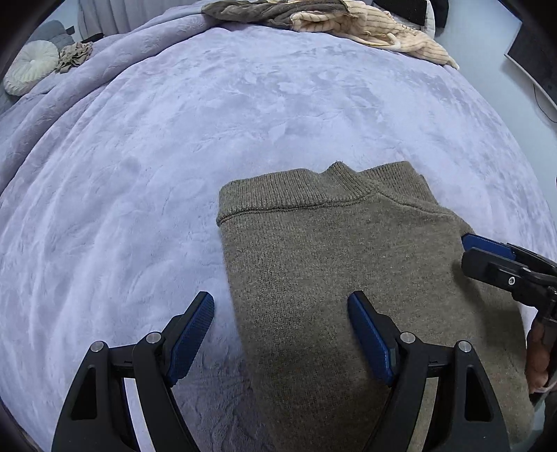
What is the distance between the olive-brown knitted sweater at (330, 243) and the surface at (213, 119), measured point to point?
about 17.3 centimeters
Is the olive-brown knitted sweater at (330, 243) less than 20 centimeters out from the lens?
yes
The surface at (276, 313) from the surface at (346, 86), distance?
about 28.8 centimeters
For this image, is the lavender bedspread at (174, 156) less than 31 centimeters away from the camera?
yes
